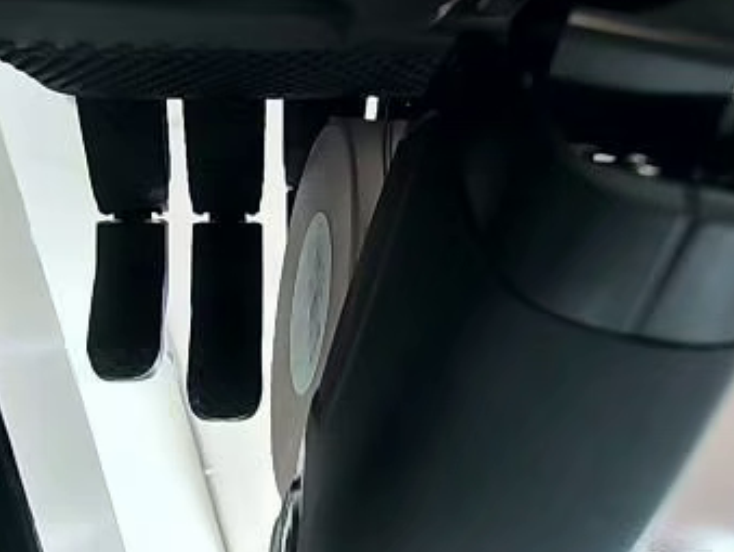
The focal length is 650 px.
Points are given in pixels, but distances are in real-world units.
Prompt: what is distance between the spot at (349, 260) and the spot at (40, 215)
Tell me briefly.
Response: 24.3 cm or so.

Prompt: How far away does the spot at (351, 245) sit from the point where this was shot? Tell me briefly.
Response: Around 9.5 cm.

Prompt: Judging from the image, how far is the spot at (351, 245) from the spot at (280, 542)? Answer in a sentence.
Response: They're about 4.4 cm apart.

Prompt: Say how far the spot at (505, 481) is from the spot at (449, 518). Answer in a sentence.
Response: It's about 0.8 cm.

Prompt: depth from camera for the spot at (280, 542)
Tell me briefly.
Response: Somewhere near 9.6 cm.

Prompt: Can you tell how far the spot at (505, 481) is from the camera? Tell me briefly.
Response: Approximately 6.6 cm.

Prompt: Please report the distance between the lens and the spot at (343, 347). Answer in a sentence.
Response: That's 7.2 cm.

